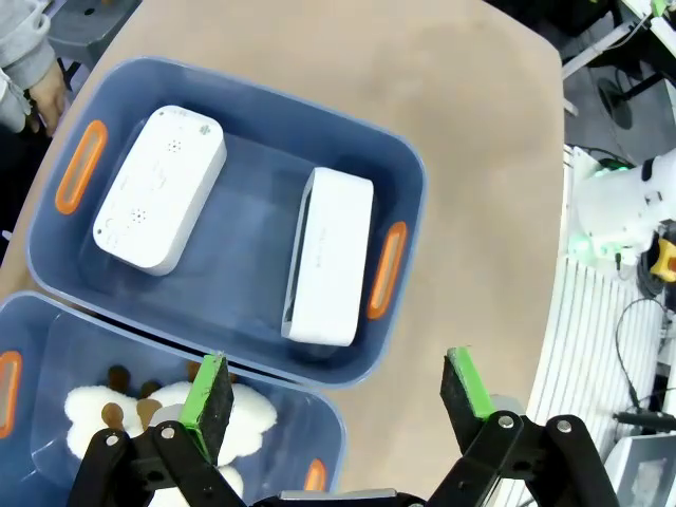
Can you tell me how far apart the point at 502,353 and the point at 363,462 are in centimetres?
18.4

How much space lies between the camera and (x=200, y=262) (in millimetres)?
329

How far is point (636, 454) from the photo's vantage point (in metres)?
0.518

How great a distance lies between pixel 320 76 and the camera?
371mm

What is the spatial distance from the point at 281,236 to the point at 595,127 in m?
1.717

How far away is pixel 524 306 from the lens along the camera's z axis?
0.388 meters

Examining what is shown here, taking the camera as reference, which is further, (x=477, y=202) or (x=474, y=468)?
(x=477, y=202)

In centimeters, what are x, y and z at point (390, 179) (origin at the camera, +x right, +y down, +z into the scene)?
(4.7, -7.2, 33.5)

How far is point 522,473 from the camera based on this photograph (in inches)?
3.49

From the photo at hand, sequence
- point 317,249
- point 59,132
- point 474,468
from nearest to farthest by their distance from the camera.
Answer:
1. point 474,468
2. point 317,249
3. point 59,132

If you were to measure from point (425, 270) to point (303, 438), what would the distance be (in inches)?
7.85

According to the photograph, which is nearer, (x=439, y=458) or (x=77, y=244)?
(x=77, y=244)

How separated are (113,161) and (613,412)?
35.18 inches

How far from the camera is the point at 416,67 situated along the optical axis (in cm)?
39.3

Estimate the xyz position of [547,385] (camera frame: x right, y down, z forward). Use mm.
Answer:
(351, 210, 550)

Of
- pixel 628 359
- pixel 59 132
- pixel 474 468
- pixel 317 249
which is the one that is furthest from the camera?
pixel 628 359

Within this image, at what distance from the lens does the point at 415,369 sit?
35.9 centimetres

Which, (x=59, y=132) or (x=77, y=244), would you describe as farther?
(x=59, y=132)

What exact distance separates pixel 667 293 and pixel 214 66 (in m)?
0.960

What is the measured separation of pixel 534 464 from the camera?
0.087 m

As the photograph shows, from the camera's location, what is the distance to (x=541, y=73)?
0.432 m

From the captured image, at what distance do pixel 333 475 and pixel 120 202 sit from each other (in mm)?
267

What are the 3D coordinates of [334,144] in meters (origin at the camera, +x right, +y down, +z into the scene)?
(-0.003, -0.101, 0.328)
